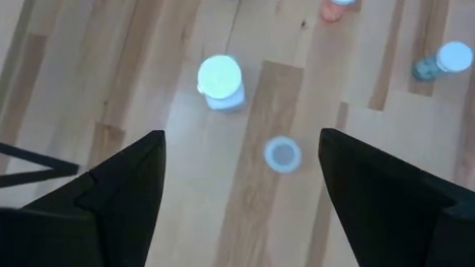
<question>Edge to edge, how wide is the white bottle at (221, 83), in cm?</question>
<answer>It measures about 4.0 centimeters.</answer>
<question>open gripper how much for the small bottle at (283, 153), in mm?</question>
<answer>Approximately 33 millimeters.</answer>
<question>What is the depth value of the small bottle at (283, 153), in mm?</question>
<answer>It's about 294 millimeters away.</answer>
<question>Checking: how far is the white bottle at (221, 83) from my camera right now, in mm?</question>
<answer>The depth is 285 millimeters.</answer>
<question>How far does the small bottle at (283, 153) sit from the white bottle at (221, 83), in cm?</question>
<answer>The distance is about 8.4 centimeters.</answer>
